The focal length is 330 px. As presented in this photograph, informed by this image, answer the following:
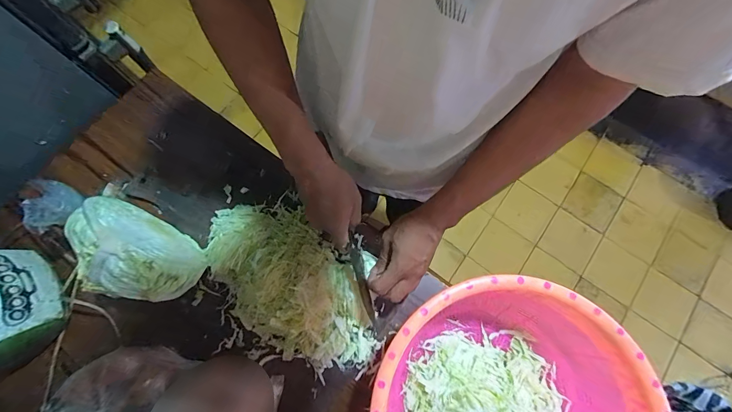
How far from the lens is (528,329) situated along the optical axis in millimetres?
492

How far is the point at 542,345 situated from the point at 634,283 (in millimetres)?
1051

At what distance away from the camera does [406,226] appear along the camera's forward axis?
44.0 centimetres

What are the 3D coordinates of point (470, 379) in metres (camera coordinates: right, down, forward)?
(0.150, 0.249, 0.478)

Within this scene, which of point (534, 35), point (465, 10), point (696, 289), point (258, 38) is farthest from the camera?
point (696, 289)

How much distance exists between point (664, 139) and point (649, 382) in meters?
1.397

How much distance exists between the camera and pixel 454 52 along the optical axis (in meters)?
0.248

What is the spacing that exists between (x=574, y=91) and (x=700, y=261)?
1.410m

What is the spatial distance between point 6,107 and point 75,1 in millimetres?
214

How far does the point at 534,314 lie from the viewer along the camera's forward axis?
0.467 meters

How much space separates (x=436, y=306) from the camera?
397 millimetres

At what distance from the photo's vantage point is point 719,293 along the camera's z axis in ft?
4.191

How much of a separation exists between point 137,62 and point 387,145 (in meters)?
0.569

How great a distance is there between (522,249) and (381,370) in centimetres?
107.9

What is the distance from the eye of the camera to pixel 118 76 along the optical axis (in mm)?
649

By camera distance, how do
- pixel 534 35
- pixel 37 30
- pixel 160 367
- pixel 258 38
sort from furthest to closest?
pixel 37 30, pixel 160 367, pixel 258 38, pixel 534 35

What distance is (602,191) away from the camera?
1.331m

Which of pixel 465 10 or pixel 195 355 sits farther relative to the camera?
pixel 195 355

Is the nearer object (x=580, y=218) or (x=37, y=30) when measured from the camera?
(x=37, y=30)

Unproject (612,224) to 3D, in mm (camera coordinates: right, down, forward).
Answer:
(964, 71, 1302)

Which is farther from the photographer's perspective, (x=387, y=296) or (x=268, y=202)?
(x=268, y=202)

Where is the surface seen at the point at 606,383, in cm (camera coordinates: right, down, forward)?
(30.6, 22.6, 42.4)

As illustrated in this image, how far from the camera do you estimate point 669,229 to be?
4.211 feet
